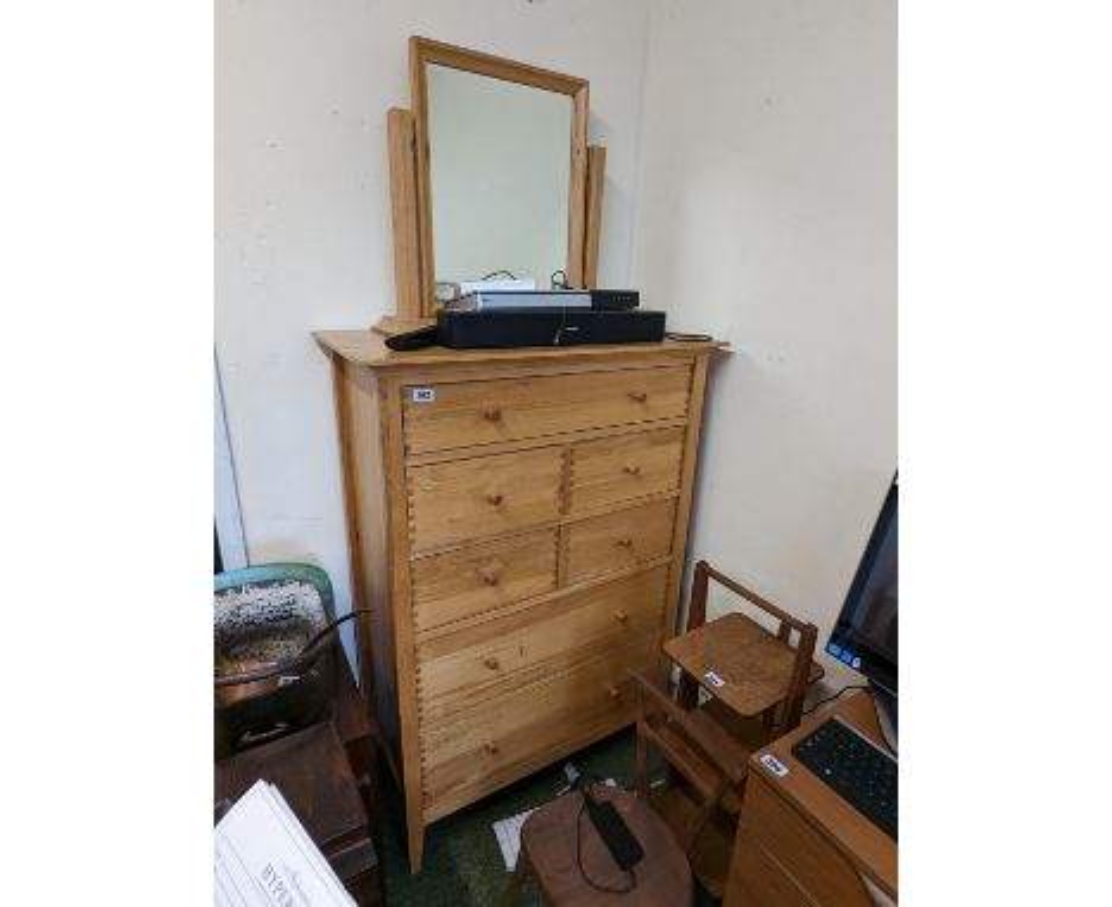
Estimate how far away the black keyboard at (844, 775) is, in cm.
86.0
